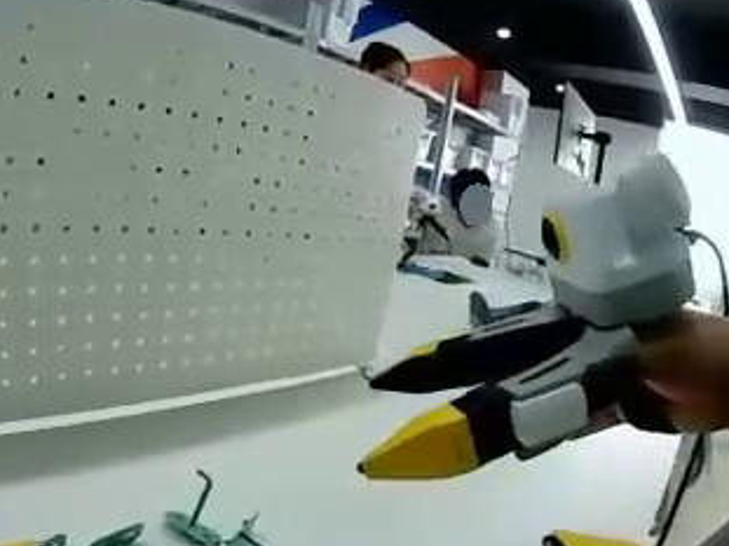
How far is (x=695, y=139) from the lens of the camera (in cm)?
455.3

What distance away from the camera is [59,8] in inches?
11.08

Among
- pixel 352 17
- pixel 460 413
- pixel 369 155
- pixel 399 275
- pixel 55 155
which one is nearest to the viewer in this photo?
pixel 460 413

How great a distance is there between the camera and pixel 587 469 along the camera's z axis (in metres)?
0.51

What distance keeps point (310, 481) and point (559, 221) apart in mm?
293

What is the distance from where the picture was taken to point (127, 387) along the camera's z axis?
1.353 feet

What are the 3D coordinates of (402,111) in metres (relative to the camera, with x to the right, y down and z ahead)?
(0.050, -0.200, 0.593)

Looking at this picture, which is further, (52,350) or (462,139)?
(462,139)

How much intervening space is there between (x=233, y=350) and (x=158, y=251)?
142 mm

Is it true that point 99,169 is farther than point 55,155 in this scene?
Yes

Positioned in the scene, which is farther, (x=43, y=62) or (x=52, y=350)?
(x=52, y=350)

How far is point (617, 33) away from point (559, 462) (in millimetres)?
4594

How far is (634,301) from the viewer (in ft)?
0.68

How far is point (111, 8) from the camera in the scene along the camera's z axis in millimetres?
311

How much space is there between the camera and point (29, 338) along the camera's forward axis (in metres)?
0.33

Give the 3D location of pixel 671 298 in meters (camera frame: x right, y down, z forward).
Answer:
(0.150, 0.009, 0.207)

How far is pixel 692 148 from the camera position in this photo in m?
4.57

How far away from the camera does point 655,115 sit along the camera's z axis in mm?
4788

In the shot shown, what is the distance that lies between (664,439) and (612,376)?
618 mm

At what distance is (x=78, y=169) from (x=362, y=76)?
0.32 meters

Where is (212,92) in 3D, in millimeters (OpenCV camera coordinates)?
(-129, -161, 402)

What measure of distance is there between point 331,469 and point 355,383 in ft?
0.70

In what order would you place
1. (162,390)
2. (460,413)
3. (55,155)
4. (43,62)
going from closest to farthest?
(460,413), (43,62), (55,155), (162,390)
